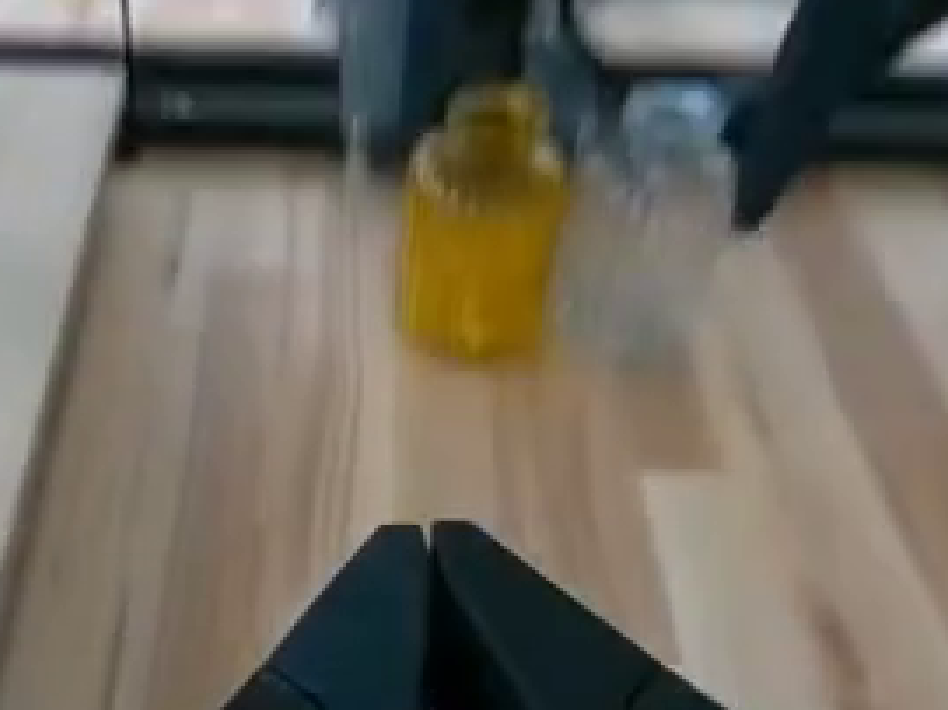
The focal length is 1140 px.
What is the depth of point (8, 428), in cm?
36.3
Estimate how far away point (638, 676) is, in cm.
7.3
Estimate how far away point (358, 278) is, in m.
0.489
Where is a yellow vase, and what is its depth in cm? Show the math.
Pixel: (484, 190)
Edges: (469, 358), (499, 87)
Span in pixels = √((499 − 469)² + (358 − 87)²) = 273 px
Actual span ≈ 10.6 cm
Depth = focal length × actual span ÷ span in pixels = 1140 × 10.6 ÷ 273 = 44.3 cm
